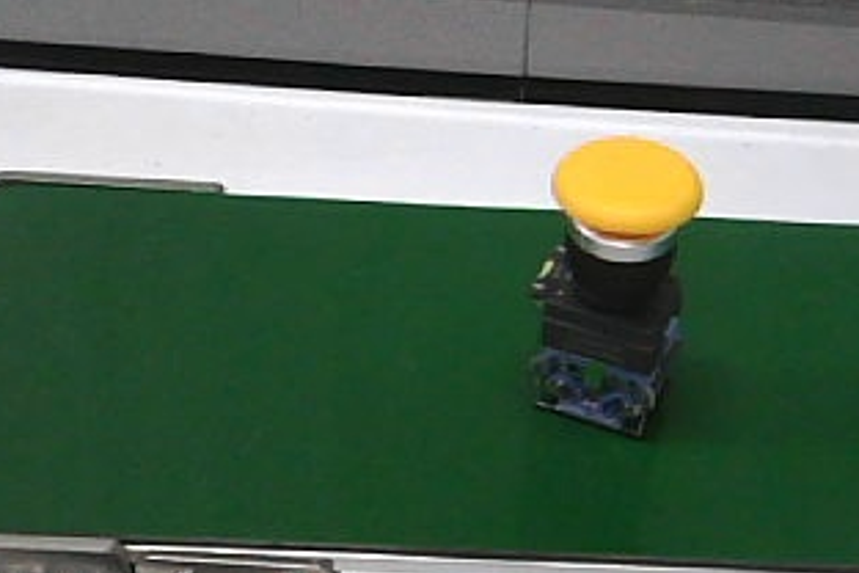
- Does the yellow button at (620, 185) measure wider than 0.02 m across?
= Yep.
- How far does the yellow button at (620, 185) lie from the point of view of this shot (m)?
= 0.331
